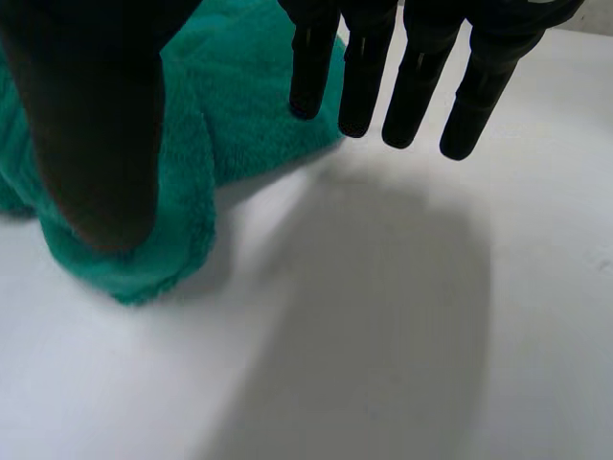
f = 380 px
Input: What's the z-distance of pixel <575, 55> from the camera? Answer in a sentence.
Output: It's 44 cm away.
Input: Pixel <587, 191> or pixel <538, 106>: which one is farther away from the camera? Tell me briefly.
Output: Farther: pixel <538, 106>
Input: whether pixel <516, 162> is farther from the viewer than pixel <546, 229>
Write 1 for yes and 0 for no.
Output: 1
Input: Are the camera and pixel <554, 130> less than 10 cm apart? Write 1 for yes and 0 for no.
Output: 0
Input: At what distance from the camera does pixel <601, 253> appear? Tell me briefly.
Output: 18 cm.
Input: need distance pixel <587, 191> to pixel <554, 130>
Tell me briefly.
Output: About 7 cm.
